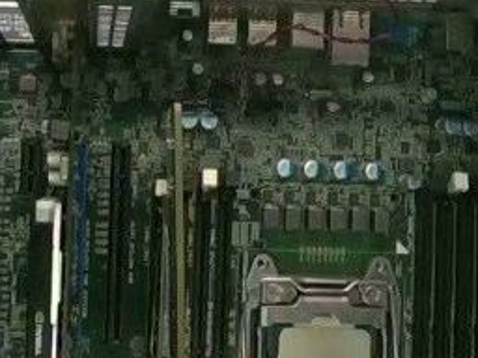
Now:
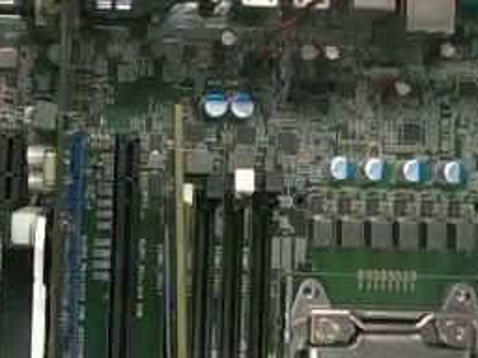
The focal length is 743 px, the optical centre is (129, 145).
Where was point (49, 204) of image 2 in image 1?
[62, 195]
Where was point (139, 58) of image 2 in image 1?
[130, 83]
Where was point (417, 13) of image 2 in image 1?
[340, 52]
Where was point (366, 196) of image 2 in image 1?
[306, 190]
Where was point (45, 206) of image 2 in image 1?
[59, 196]
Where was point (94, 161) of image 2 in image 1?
[95, 162]
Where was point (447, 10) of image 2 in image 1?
[361, 51]
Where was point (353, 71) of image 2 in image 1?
[297, 93]
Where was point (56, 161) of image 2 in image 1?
[69, 163]
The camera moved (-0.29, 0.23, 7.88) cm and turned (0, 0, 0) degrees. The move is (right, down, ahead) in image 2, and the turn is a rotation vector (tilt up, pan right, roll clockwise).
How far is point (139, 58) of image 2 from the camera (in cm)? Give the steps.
Match in image 1: (130, 83)
Lens distortion: small
Corrected for the turn = (130, 83) rotated by (0, 0, 0) degrees = (130, 83)
Disparity in y = 83 − 58 = 25 px
Pixels from centre = 83 − 145 = -62 px
Depth = (focal length × move down − pixels from centre × move ahead) / disparity = (743 × 0.23 − (-62) × 7.88) / 25 = (170.89 − (-488.56)) / 25 = 659.45 / 25 = 26.4 cm
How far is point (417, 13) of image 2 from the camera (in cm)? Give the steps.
Match in image 1: (340, 52)
Lens distortion: small
Corrected for the turn = (340, 52) rotated by (0, 0, 0) degrees = (340, 52)
Disparity in x = 340 − 417 = -77 px
Pixels from centre = 340 − 129 = 211 px
Depth = (focal length × move right − pixels from centre × move ahead) / disparity = (743 × (-0.29) − 211 × 7.88) / (-77) = (-215.47 − 1662.68) / (-77) = -1878.15 / (-77) = 24.4 cm
